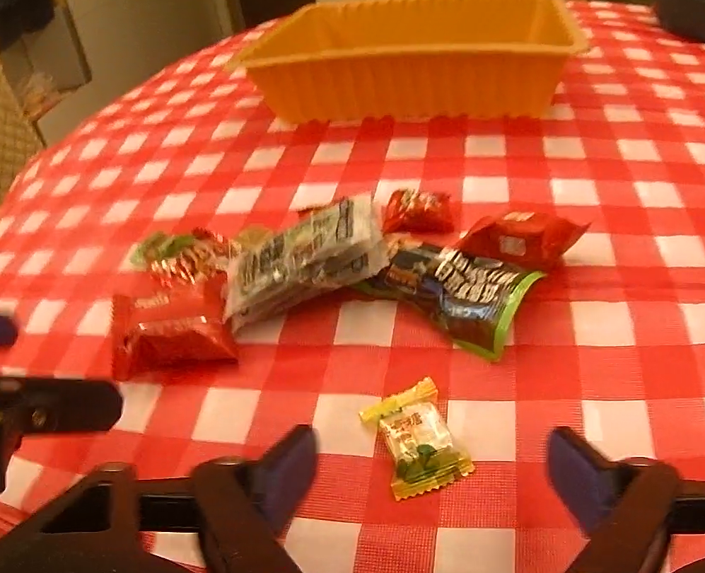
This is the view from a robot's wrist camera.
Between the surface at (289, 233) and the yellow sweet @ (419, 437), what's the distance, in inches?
A straight line from the surface at (289, 233) to the yellow sweet @ (419, 437) would be 4.8 in long.
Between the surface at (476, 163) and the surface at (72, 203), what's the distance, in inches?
A straight line from the surface at (476, 163) to the surface at (72, 203) would be 13.7 in long.
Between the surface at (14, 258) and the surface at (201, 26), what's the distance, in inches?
A straight line from the surface at (14, 258) to the surface at (201, 26) would be 119.9 in long.
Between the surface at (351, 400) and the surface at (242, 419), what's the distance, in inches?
A straight line from the surface at (351, 400) to the surface at (242, 419) would be 2.0 in long.
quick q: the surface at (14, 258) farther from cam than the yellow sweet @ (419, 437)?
Yes.
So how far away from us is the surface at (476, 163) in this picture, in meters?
The range from the camera to the surface at (476, 163) is 0.341 m.
